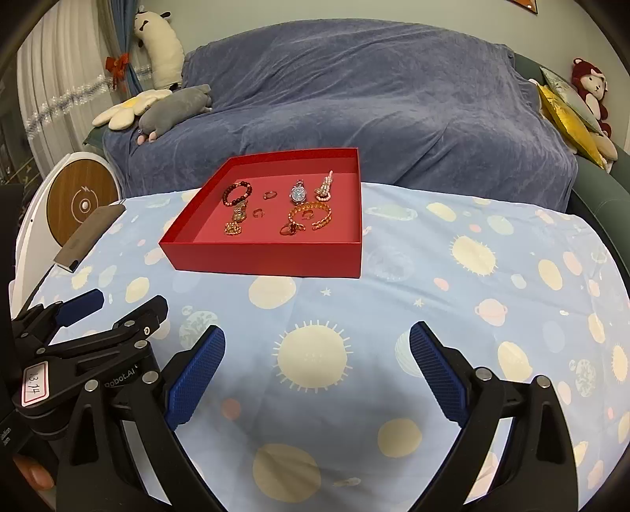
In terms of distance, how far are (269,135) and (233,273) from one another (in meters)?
0.646

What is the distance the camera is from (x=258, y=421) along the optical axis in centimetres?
15.8

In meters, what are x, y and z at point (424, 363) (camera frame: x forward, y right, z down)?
(0.089, 0.047, 0.046)

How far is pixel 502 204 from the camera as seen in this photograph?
325 millimetres

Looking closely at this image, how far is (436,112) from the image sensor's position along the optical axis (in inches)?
28.24

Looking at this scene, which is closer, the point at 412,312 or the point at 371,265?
the point at 412,312

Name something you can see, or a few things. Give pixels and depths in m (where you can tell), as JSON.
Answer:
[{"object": "dark bead bracelet", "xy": [237, 193]}, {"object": "shallow red tray", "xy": [268, 262], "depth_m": 0.249}, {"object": "blue-faced watch", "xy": [298, 193], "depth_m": 0.353}, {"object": "gold chain bracelet", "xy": [311, 216]}, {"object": "dark flat case", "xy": [89, 232]}]

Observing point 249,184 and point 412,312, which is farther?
point 249,184

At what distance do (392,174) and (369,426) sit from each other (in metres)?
0.731

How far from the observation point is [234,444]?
142mm

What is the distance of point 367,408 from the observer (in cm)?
16.0

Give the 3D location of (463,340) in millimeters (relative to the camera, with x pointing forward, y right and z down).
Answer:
(187, 139, 79)

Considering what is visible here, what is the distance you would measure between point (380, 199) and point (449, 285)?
0.550ft

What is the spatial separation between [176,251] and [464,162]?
32.55 inches

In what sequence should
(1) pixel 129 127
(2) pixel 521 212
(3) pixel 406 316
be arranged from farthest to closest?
1. (1) pixel 129 127
2. (2) pixel 521 212
3. (3) pixel 406 316

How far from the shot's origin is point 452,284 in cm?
23.1

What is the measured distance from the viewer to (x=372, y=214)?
0.320m

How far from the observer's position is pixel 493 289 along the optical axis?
21.9 cm
